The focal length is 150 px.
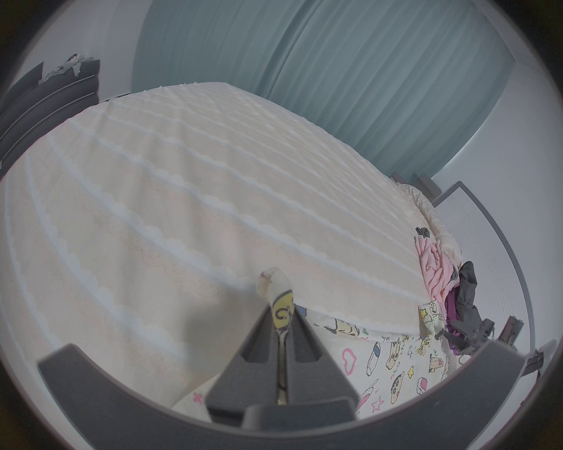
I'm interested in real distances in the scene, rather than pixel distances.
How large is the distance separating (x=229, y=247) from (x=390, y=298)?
283 mm

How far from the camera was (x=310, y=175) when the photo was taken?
34.4 centimetres

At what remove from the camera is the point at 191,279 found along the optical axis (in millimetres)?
122

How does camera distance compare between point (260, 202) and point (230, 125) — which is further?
point (230, 125)

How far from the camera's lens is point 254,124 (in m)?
0.403

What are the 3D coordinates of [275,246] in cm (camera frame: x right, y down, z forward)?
(-0.6, 2.6, 18.6)

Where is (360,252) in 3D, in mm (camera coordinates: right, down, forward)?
(145, 51, 256)

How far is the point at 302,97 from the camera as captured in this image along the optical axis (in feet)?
3.008

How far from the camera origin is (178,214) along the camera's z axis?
15.2 cm

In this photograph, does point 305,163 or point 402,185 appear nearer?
point 305,163

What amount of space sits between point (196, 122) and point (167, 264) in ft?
1.091

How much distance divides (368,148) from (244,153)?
1.256 metres

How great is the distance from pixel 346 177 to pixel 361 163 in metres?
0.384

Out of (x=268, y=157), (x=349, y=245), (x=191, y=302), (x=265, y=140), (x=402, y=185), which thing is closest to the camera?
(x=191, y=302)

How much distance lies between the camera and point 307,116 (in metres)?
1.016

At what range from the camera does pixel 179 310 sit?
103 mm

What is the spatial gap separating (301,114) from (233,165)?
1104 millimetres

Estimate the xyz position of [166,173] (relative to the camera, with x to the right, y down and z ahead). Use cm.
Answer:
(-15.8, -7.2, 17.3)

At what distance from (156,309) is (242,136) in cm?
35.7

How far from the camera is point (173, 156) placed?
0.196 metres

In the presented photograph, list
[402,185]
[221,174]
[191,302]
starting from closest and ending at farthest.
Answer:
1. [191,302]
2. [221,174]
3. [402,185]

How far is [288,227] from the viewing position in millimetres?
214

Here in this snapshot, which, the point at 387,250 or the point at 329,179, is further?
the point at 329,179
